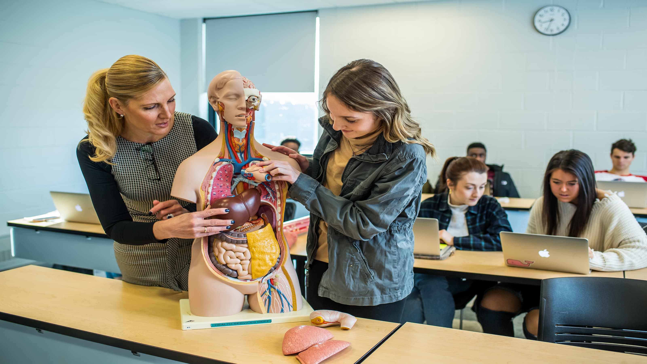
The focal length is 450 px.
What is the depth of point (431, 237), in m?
2.236
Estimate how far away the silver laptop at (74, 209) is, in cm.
307.2
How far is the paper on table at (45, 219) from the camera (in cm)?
319.1
